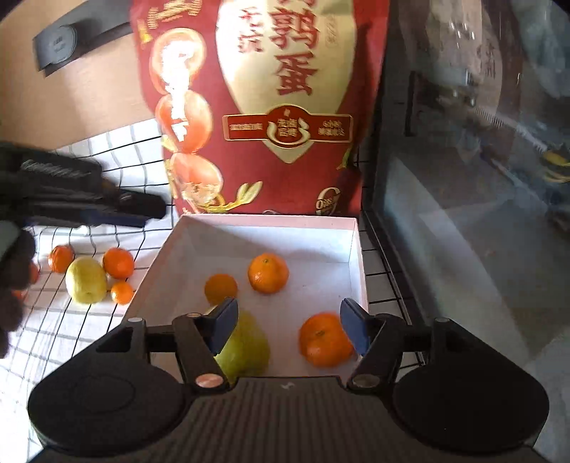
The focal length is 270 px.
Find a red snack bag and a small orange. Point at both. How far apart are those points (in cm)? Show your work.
Red snack bag: pixel (260, 94), depth ≈ 20.9 cm
Small orange: pixel (268, 272), depth ≈ 26.4 cm
Gap across the image ≈ 16.1 cm
Depth gap = 26.4 − 20.9 = 5.5 cm
Straight-line distance = √(gap across the image² + depth gap²) = √(16.1² + 5.5²) = 17.0 cm
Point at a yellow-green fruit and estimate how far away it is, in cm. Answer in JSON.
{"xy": [86, 277], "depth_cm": 24.8}
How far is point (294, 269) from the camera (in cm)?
30.3
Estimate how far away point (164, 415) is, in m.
0.042
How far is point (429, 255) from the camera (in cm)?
20.1
